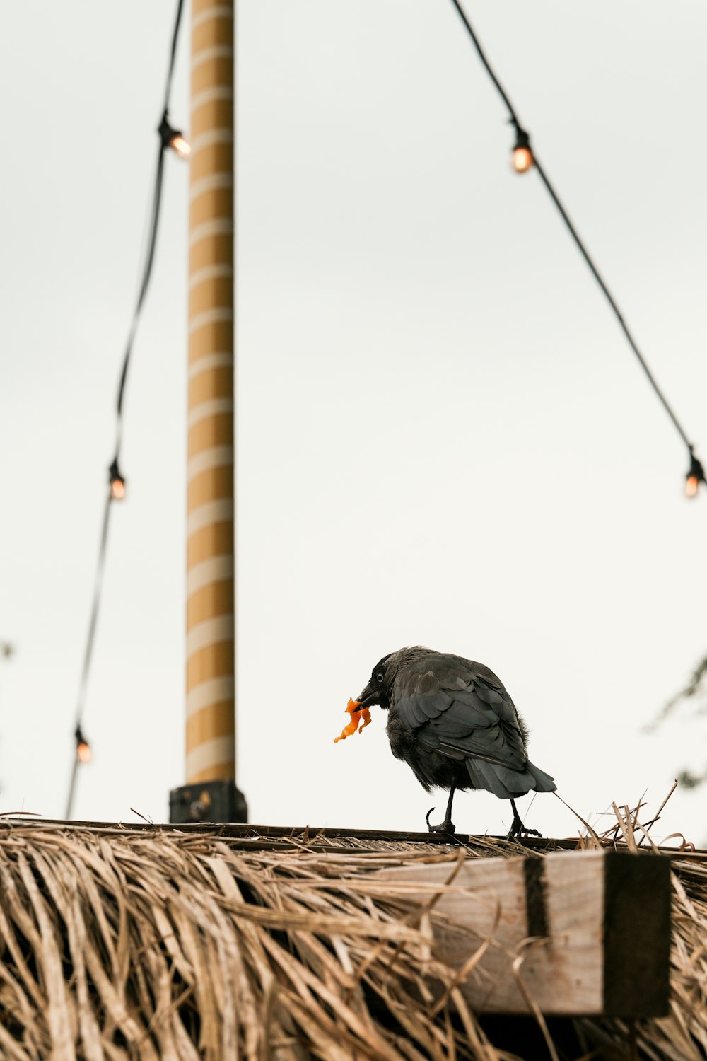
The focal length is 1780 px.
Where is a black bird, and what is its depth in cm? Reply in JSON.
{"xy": [454, 728], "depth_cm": 217.6}
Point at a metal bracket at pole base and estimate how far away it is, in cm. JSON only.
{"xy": [208, 802], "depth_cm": 200.5}
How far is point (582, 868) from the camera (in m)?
1.179
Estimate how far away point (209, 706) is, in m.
2.190
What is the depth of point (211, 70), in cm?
247.8
